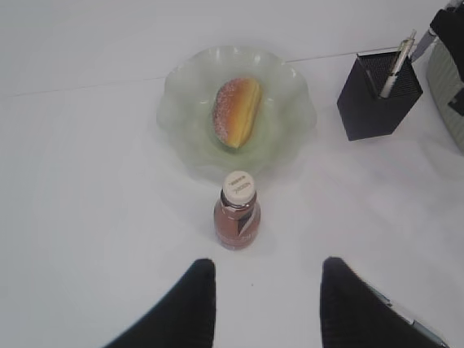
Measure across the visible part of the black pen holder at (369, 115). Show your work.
True size ≈ 12.3 cm
Opposite edges: (338, 101), (420, 87)
Size in the image = sqrt((420 - 338)^2 + (101 - 87)^2) = 83 px
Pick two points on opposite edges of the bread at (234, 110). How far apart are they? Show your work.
True size ≈ 5.9 cm
Opposite edges: (214, 105), (255, 116)
Size in the image = sqrt((255 - 214)^2 + (116 - 105)^2) = 42 px
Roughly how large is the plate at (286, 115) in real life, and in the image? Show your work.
True size ≈ 21.3 cm
Opposite edges: (169, 137), (306, 83)
Size in the image = sqrt((306 - 169)^2 + (137 - 83)^2) = 147 px
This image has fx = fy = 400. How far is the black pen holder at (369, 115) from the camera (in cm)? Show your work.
Distance from the camera = focal length * true size / size in the image = 400 * 12.3 / 83 = 59.3 cm
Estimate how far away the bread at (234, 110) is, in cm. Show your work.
Distance from the camera = focal length * true size / size in the image = 400 * 5.9 / 42 = 56.2 cm
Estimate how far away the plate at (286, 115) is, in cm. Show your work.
Distance from the camera = focal length * true size / size in the image = 400 * 21.3 / 147 = 58.0 cm
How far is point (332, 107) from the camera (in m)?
0.634
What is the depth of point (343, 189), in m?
0.579
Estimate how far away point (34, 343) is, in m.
0.473
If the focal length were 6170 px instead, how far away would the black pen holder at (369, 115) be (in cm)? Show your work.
Distance from the camera = focal length * true size / size in the image = 6170 * 12.3 / 83 = 914.3 cm
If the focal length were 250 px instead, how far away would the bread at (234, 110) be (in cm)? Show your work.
Distance from the camera = focal length * true size / size in the image = 250 * 5.9 / 42 = 35.1 cm
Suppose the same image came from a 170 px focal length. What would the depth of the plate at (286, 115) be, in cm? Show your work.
Distance from the camera = focal length * true size / size in the image = 170 * 21.3 / 147 = 24.6 cm
